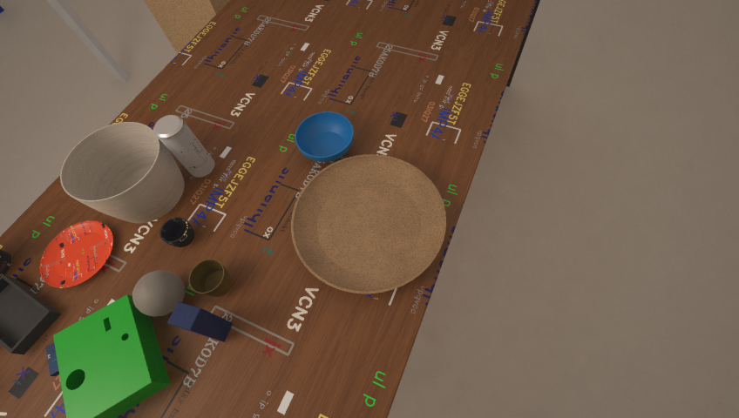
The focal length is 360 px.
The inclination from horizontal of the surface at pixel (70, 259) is 0 degrees.
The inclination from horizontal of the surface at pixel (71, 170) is 88 degrees.
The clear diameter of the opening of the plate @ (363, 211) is 26.7 cm.
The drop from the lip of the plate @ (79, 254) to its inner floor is 0.8 cm.
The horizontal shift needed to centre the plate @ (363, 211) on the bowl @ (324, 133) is 20.4 cm.
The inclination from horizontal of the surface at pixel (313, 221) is 22 degrees.
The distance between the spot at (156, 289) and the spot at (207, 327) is 11.1 cm.
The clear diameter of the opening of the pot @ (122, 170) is 16.7 cm.
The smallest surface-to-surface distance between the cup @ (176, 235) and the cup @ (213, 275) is 7.2 cm.
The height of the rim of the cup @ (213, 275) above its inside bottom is 4.1 cm.
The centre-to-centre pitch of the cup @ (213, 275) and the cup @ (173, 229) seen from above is 12.6 cm.
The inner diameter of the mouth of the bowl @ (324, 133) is 11.4 cm.
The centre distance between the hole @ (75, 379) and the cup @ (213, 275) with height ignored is 22.3 cm.
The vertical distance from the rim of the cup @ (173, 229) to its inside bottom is 3.3 cm.
